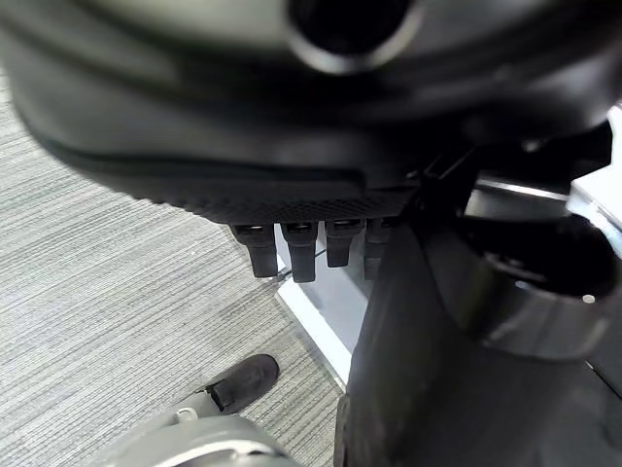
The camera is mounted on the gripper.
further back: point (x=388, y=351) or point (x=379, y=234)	point (x=379, y=234)
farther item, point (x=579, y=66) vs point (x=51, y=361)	point (x=51, y=361)
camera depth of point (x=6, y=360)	42.3 cm
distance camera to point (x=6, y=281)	44.6 cm
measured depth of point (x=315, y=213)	8.2 cm
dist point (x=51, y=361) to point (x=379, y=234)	56.3 cm
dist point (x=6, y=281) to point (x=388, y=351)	63.0 cm
